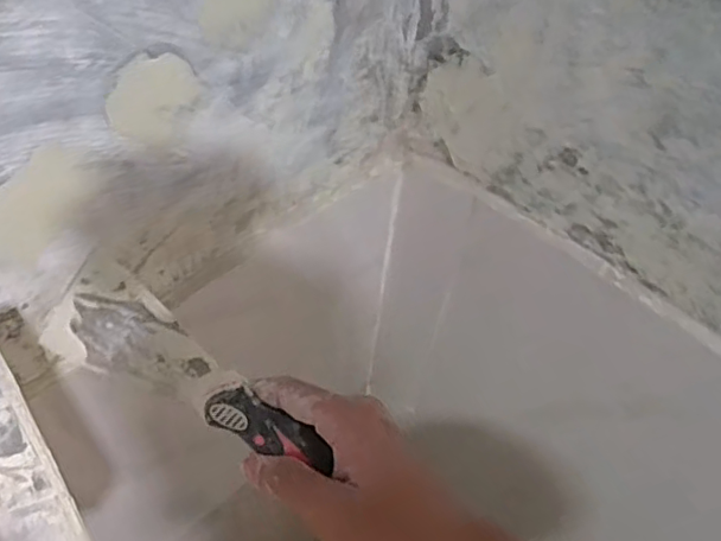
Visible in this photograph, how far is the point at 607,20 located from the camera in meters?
0.482

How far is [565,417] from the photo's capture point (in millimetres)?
814

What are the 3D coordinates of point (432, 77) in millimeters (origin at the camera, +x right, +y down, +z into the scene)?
(66, -178, 621)

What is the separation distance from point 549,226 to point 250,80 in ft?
1.010

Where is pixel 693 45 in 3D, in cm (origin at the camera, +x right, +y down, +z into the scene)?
(22.2, -15.0, 45.2)

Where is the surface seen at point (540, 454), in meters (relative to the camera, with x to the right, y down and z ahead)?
(0.237, 0.243, 0.890)

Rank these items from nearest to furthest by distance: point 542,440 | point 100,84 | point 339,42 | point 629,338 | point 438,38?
1. point 100,84
2. point 339,42
3. point 438,38
4. point 629,338
5. point 542,440

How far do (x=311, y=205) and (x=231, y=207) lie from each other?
10.9cm

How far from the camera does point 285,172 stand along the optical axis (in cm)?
58.7

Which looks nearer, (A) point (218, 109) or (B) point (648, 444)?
(A) point (218, 109)

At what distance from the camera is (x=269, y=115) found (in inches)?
20.59

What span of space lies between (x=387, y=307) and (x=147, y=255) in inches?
16.94

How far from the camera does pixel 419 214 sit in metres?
0.735

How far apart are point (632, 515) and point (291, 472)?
62.5 centimetres

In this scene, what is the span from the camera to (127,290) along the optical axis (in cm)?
33.7

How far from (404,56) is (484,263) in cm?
24.5

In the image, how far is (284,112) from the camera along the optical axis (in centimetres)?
53.3

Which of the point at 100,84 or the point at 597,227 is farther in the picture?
the point at 597,227

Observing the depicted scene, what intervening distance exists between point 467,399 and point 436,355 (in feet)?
0.266

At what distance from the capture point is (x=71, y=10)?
0.358 m

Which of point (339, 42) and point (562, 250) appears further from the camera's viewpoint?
point (562, 250)

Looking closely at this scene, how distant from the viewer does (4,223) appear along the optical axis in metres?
0.406

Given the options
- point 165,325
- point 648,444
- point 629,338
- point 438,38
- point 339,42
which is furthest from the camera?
point 648,444
